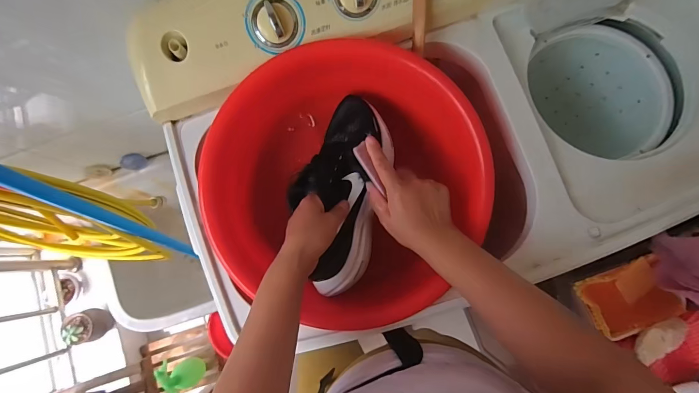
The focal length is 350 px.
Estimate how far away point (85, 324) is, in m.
1.013
